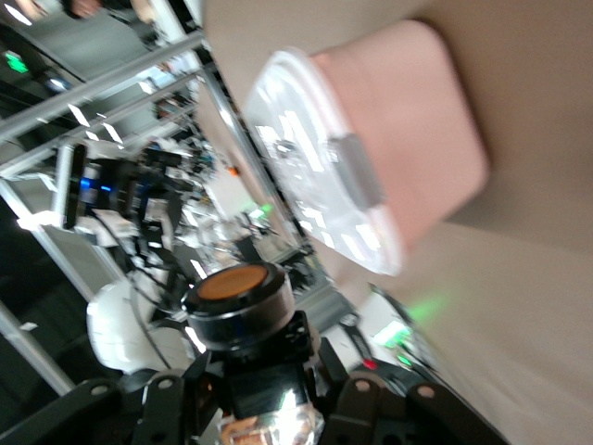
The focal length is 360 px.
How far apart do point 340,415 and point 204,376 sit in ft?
0.194

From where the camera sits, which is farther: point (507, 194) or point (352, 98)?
point (507, 194)

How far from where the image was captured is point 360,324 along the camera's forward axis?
93.5 centimetres

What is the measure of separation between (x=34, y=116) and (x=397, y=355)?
142.2 cm

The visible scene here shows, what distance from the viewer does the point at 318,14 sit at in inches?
20.05

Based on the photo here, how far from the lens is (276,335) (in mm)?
130

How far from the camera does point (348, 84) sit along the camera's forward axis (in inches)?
11.45

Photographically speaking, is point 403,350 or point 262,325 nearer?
point 262,325

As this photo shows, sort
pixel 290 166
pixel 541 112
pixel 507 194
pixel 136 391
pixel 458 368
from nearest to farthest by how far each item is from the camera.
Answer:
1. pixel 136 391
2. pixel 541 112
3. pixel 507 194
4. pixel 290 166
5. pixel 458 368

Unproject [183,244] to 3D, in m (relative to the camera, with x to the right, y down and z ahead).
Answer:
(-0.132, 0.023, 0.410)

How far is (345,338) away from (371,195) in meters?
0.713

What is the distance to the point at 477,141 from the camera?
13.80 inches

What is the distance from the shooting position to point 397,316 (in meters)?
0.913

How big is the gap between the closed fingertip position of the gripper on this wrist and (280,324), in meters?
0.044

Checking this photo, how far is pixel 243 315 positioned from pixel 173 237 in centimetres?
31.0

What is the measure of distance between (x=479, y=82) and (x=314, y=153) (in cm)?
16.1

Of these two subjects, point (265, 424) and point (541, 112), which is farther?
point (541, 112)

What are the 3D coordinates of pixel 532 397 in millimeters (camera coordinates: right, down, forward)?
(351, 260, 534)

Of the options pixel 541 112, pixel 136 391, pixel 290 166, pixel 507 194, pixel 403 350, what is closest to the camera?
pixel 136 391

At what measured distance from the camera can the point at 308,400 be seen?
0.122 metres

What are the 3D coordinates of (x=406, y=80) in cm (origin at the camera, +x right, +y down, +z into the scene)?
(9.4, -12.6, 31.3)

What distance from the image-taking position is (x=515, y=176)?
0.342m

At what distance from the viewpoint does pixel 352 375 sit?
0.404 feet

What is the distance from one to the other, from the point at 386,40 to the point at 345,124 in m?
0.097

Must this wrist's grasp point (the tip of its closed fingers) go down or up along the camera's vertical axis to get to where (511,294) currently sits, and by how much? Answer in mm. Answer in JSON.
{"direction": "down", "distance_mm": 28}

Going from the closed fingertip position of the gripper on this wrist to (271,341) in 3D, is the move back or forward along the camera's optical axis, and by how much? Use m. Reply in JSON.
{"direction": "back", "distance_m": 0.036}

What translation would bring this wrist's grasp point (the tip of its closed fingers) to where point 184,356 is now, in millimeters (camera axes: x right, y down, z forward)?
(-142, 118, 316)
